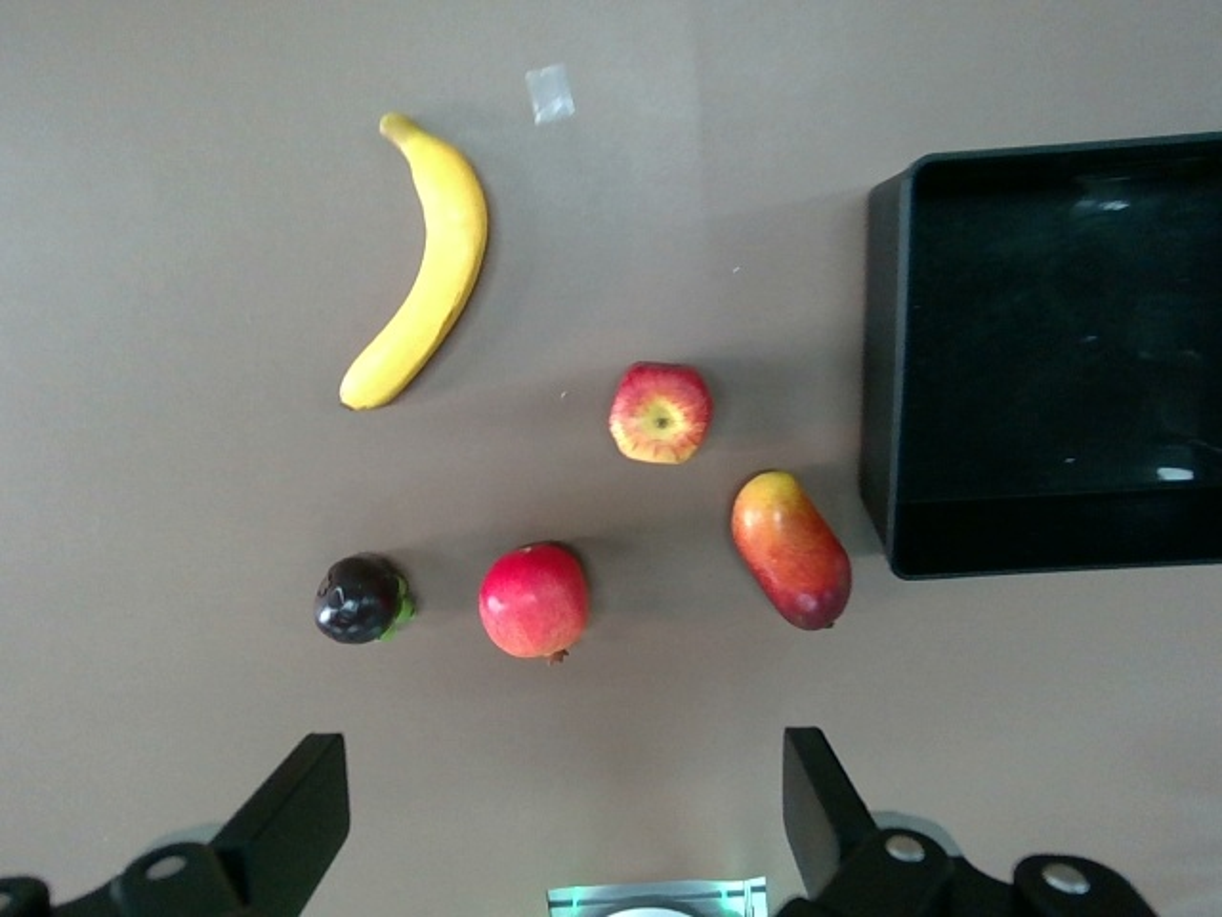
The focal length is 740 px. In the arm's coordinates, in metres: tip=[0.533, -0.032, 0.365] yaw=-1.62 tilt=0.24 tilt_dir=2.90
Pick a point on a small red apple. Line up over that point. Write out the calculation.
Small red apple: at (663, 402)
Where the gripper would land: (622, 406)
Offset right in the picture: about 0.026 m
Offset up in the picture: about 0.003 m
Picture right, in the arm's axes = (cos(yaw), sin(yaw)) = (cos(-1.62), sin(-1.62)) = (-0.049, -0.999)
Picture up, in the arm's axes = (-sin(yaw), cos(yaw)) = (0.999, -0.049)
Move = offset right * picture right + offset up * picture up = 0.026 * (-0.049, -0.999) + 0.003 * (0.999, -0.049) = (0.002, -0.026) m
Goal = tip + move = (0.533, -0.032) + (0.002, -0.026) = (0.535, -0.058) m
Distance to move = sqrt(0.002^2 + (-0.026)^2) = 0.026 m
Lined up to begin with (within 0.02 m)? 0.026 >= 0.02, so no
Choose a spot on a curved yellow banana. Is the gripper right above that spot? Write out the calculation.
Curved yellow banana: at (396, 354)
Where the gripper would land: (622, 406)
Offset right in the picture: about -0.146 m
Offset up in the picture: about 0.032 m
Picture right, in the arm's axes = (cos(yaw), sin(yaw)) = (cos(-1.62), sin(-1.62)) = (-0.049, -0.999)
Picture up, in the arm's axes = (-sin(yaw), cos(yaw)) = (0.999, -0.049)
Move = offset right * picture right + offset up * picture up = -0.146 * (-0.049, -0.999) + 0.032 * (0.999, -0.049) = (0.039, 0.144) m
Goal = tip + move = (0.533, -0.032) + (0.039, 0.144) = (0.572, 0.112) m
Distance to move = sqrt(0.039^2 + 0.144^2) = 0.149 m
Lined up (within 0.02 m)? 0.149 >= 0.02, so no
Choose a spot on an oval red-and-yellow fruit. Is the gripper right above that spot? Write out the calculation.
Oval red-and-yellow fruit: at (787, 543)
Where the gripper would land: (622, 406)
Offset right in the picture: about 0.109 m
Offset up in the picture: about -0.098 m
Picture right, in the arm's axes = (cos(yaw), sin(yaw)) = (cos(-1.62), sin(-1.62)) = (-0.049, -0.999)
Picture up, in the arm's axes = (-sin(yaw), cos(yaw)) = (0.999, -0.049)
Move = offset right * picture right + offset up * picture up = 0.109 * (-0.049, -0.999) + (-0.098) * (0.999, -0.049) = (-0.103, -0.104) m
Goal = tip + move = (0.533, -0.032) + (-0.103, -0.104) = (0.430, -0.136) m
Distance to move = sqrt((-0.103)^2 + (-0.104)^2) = 0.146 m
Lined up (within 0.02 m)? 0.146 >= 0.02, so no
